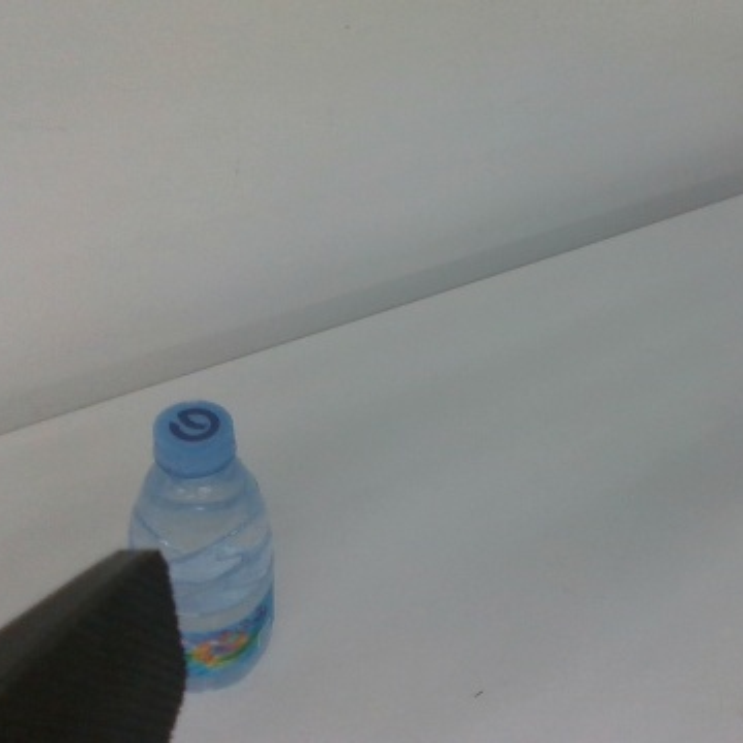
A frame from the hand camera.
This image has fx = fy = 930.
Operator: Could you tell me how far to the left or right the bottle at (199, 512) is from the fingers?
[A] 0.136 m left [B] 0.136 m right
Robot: [A]
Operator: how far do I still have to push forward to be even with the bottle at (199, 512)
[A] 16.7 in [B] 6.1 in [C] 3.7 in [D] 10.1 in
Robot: [D]
